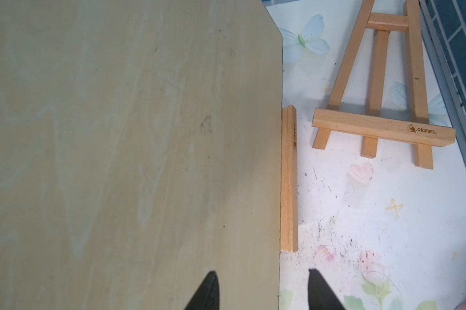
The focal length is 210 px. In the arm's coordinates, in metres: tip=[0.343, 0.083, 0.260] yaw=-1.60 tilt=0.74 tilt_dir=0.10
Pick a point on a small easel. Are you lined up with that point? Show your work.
Small easel: at (424, 135)
Spot straight below the gripper: (276, 241)
Error right in the picture ≈ 0.210 m
Error up in the picture ≈ 0.137 m
Picture right, in the arm's axes = (cos(yaw), sin(yaw)) = (cos(-1.60), sin(-1.60)) = (-0.029, -1.000)
Picture up, in the arm's axes = (-sin(yaw), cos(yaw)) = (1.000, -0.029)
Move = error right · picture right + error up · picture up = 0.210 · (-0.029, -1.000) + 0.137 · (1.000, -0.029) = (0.131, -0.214) m
Goal = tip + move = (0.343, 0.083) + (0.131, -0.214) = (0.474, -0.131) m
Distance to move = √(0.131² + (-0.214)²) = 0.251 m
Lined up (within 0.02 m)? 0.251 ≥ 0.02, so no
